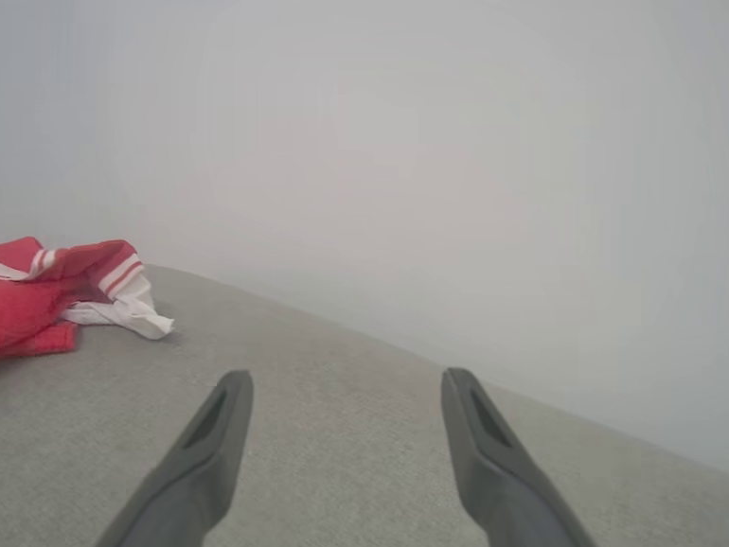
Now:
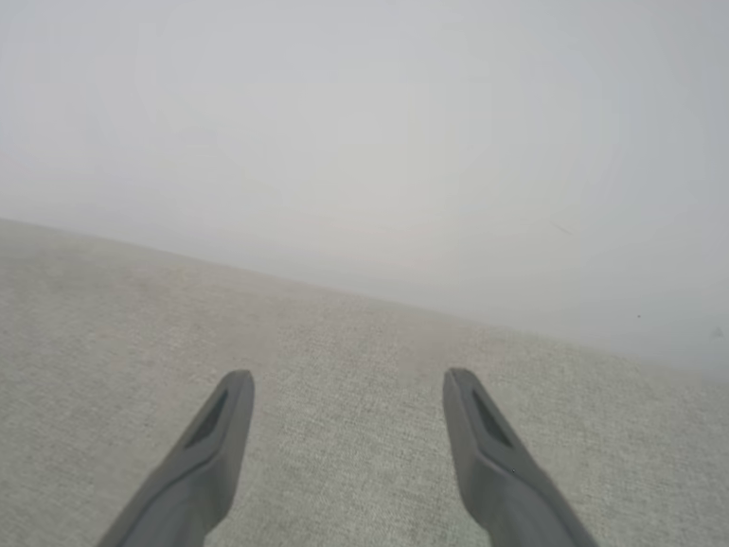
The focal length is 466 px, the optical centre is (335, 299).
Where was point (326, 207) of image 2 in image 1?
[546, 326]
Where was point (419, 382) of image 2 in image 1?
[681, 537]
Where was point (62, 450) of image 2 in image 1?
[396, 545]
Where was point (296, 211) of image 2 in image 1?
[514, 323]
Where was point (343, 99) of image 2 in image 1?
[586, 238]
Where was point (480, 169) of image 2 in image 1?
[718, 321]
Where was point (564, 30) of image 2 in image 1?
out of view
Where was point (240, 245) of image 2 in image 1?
[449, 342]
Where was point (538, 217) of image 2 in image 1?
out of view
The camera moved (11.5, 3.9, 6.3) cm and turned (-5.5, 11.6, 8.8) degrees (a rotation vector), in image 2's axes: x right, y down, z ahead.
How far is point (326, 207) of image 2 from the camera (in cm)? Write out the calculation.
Match in image 1: (546, 326)
Lens distortion: small
Corrected for the turn = (546, 326) rotated by (5.5, -11.6, -8.8) degrees = (439, 257)
Disparity in x = 439 - 326 = 113 px
Pixels from centre = 439 - 335 = 104 px
Depth = (focal length · move right - pixels from centre · move ahead) / disparity = (466 · 11.5 - 104 · 6.3) / 113 = (5359 - 655.2) / 113 = 4703.8 / 113 = 41.6 cm
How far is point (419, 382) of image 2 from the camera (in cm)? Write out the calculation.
Match in image 1: (681, 537)
Lens distortion: too large to triangulate
Depth by eye ≈ 24.7 cm
